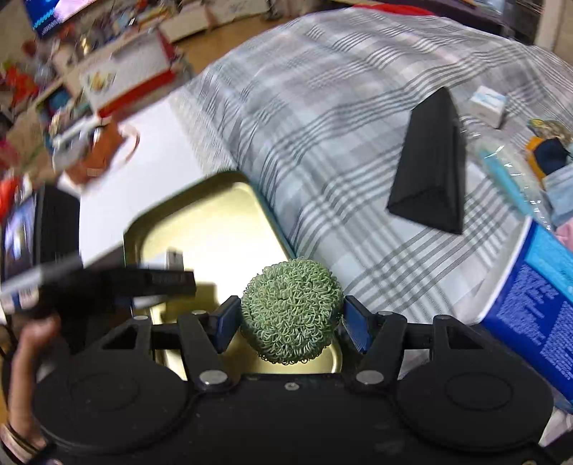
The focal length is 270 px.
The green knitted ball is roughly 48 millimeters across.
